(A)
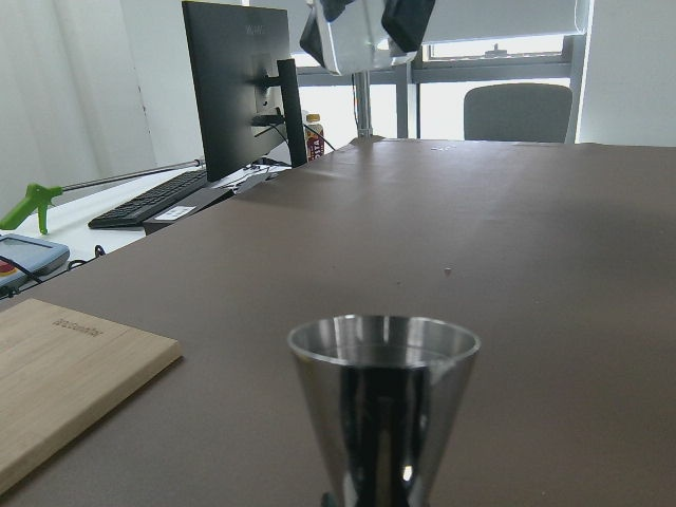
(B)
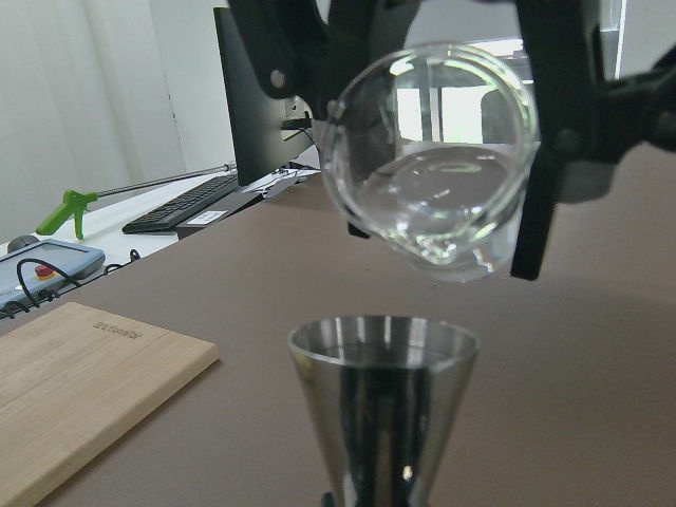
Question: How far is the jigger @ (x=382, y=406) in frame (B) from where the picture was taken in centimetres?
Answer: around 10.5 centimetres

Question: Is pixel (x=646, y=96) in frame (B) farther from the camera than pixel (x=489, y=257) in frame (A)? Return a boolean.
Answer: false

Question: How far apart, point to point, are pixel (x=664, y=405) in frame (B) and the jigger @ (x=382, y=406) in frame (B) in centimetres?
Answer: around 35.6 centimetres

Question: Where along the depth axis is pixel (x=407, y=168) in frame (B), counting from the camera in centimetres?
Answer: around 12.1 centimetres

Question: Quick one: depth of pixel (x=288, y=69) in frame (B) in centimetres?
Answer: around 13.3 centimetres

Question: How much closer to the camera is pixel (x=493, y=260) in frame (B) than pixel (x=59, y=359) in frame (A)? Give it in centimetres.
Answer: 32.1 centimetres

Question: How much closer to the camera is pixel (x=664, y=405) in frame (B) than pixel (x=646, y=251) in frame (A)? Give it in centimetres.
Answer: 24.3 centimetres

